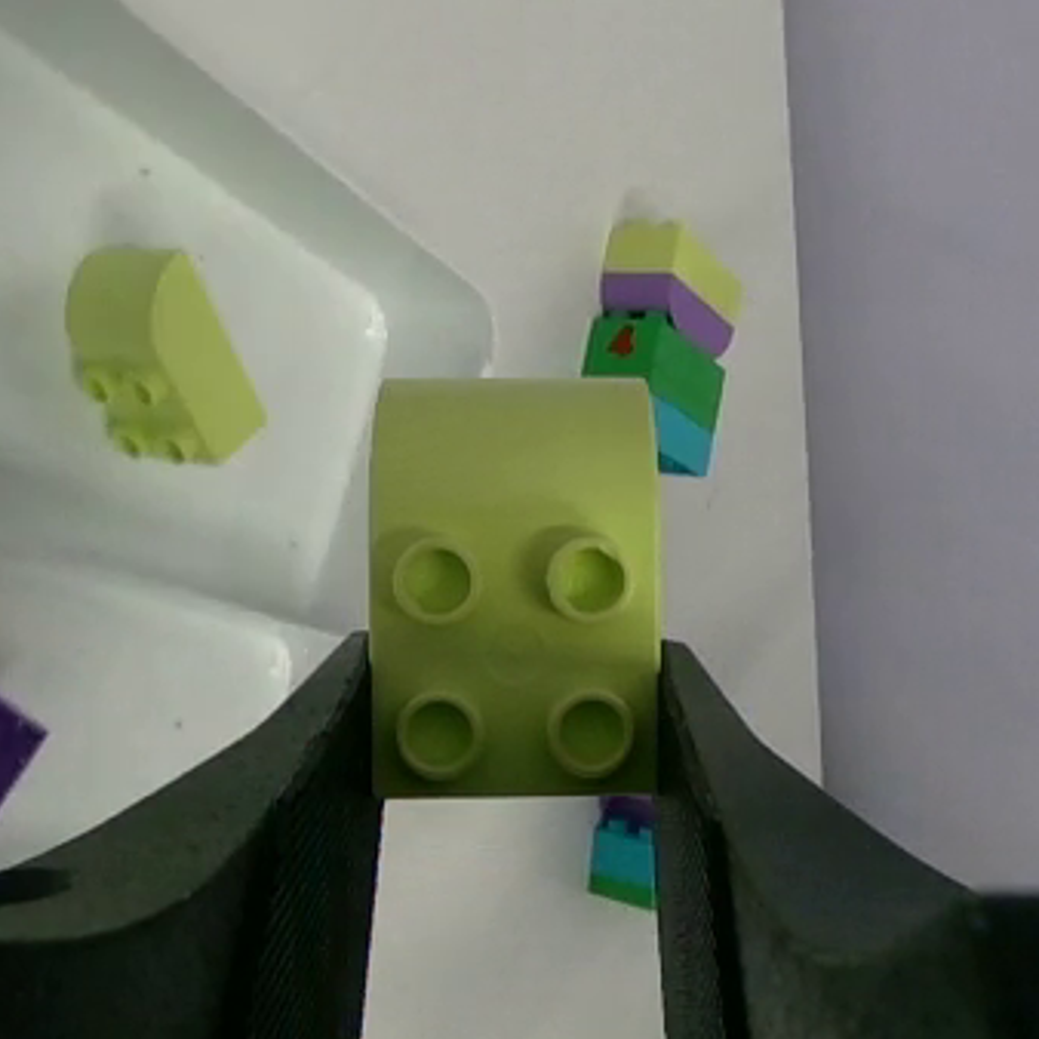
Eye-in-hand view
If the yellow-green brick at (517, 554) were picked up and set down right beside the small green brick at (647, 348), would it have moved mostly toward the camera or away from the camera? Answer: away from the camera
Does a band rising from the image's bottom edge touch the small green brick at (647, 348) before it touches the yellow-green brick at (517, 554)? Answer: no
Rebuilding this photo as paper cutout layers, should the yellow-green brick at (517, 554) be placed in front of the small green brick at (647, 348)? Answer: yes
